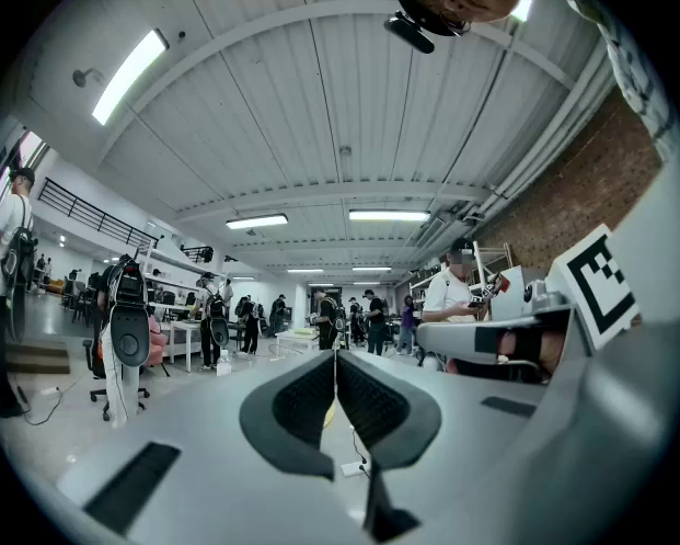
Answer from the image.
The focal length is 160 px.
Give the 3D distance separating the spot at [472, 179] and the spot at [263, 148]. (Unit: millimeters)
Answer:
Close to 2786 millimeters.
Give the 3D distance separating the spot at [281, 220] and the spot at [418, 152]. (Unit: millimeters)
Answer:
Close to 2110 millimeters.
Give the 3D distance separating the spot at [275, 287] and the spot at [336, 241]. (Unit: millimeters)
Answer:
Close to 2375 millimeters.
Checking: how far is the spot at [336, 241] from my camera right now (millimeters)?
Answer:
It's roughly 4000 millimeters from the lens.
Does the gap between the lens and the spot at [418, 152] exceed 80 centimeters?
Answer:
yes
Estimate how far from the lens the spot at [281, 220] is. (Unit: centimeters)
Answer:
Estimated at 244.3 centimeters.
